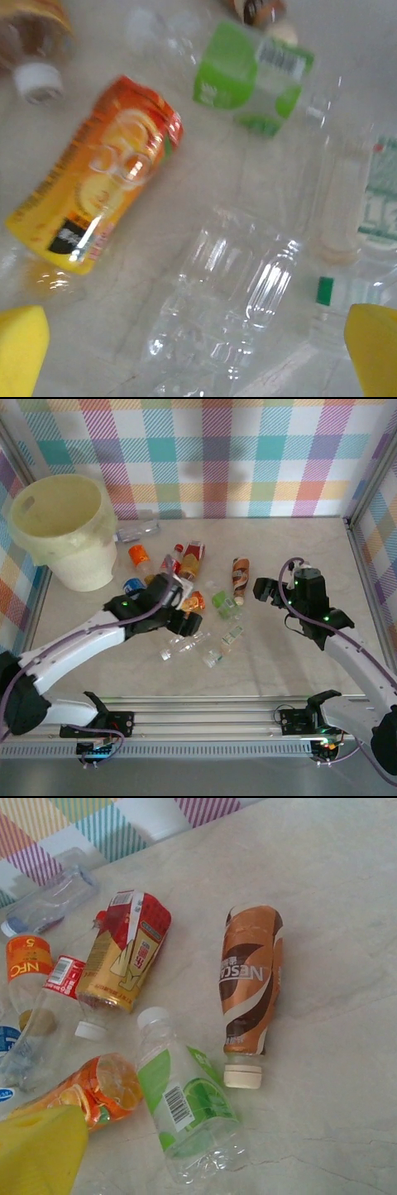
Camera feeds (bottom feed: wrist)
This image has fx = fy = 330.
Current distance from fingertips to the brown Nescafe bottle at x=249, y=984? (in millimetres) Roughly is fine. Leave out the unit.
189

